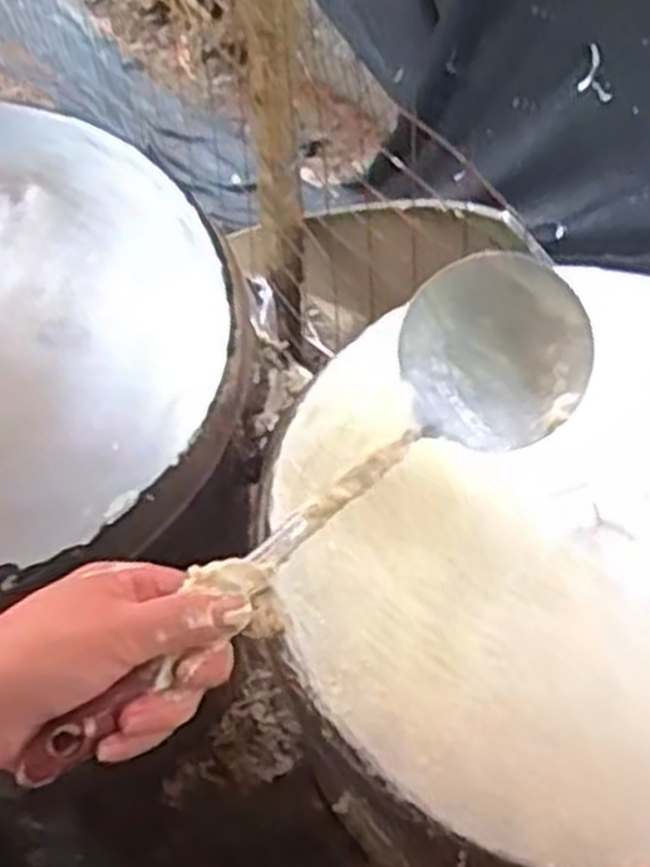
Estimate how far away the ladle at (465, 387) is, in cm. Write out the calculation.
Opposite edges: (34, 786), (555, 268)
Real size ≈ 33.5 cm
Apparent size = √((555 − 34)² + (786 − 268)²) = 735 px
Focal length ≈ 990 px
Distance from the camera = focal length × real size / apparent size = 990 × 33.5 / 735 = 45.1 cm
